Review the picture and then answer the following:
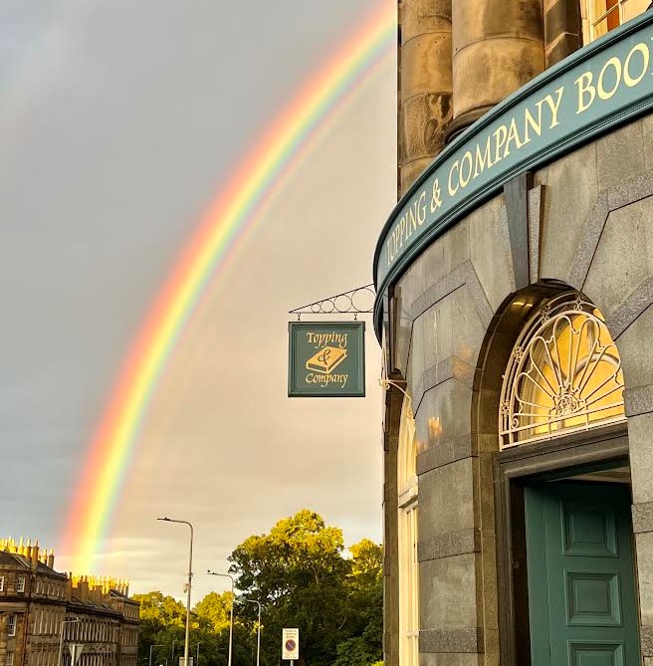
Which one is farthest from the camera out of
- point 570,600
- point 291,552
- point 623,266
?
point 291,552

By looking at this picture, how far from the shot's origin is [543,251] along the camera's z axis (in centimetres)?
912

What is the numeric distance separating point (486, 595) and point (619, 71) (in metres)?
4.97

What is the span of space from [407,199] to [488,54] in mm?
1987

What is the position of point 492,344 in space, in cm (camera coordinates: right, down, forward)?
(167, 12, 1003)

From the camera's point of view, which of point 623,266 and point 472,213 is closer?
point 623,266

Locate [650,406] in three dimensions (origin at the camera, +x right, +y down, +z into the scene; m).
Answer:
(2.42, 0.55, 7.45)

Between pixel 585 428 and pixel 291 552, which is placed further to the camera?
pixel 291 552

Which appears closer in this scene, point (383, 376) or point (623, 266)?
point (623, 266)

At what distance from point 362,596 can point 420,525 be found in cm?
6658

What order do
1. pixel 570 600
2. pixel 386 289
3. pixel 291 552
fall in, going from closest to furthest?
1. pixel 570 600
2. pixel 386 289
3. pixel 291 552

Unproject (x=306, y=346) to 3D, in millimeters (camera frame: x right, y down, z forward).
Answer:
(-336, 230, 16406)

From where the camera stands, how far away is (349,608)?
7281 centimetres

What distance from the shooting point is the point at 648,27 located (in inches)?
312

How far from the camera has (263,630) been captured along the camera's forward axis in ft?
248

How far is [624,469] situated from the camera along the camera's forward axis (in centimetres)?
999

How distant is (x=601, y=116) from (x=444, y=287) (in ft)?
10.1

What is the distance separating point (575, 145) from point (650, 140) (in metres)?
0.95

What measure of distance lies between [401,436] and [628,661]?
5267mm

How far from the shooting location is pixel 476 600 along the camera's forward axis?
9570mm

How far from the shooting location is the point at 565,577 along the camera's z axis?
9727mm

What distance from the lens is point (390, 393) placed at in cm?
1437

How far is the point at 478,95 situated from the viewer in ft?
38.0
